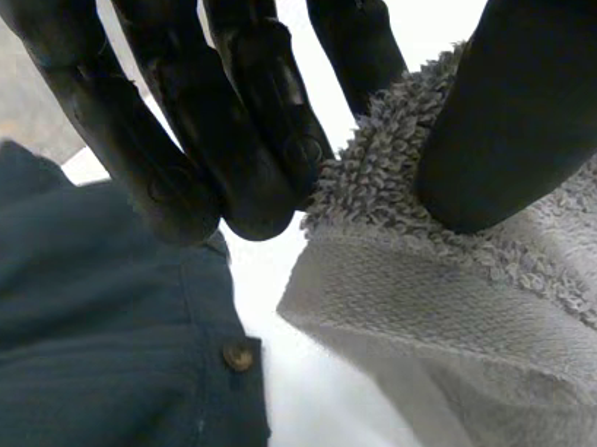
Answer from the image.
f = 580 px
If you measured from the camera, would the point at (28, 418) or the point at (40, 345) be closer? Use a full sentence.
=> Of the point at (28, 418) and the point at (40, 345), the one in front from the camera's view is the point at (28, 418).
If you measured from the camera, would the point at (167, 330) or the point at (63, 402) be closer? Use a full sentence.
=> Of the point at (167, 330) and the point at (63, 402), the one in front from the camera's view is the point at (63, 402).
Please tell me the depth of the point at (428, 444) as seen from the camera. Use a full sentence.
=> The point at (428, 444) is at a depth of 0.264 metres.
What's the distance to the point at (95, 387) from the camera position? Use a full sentence.
=> The point at (95, 387) is at a depth of 0.260 metres.
What's the distance to the point at (210, 405) from the camera position? Use a full sentence.
=> The point at (210, 405) lies at roughly 0.287 metres from the camera.
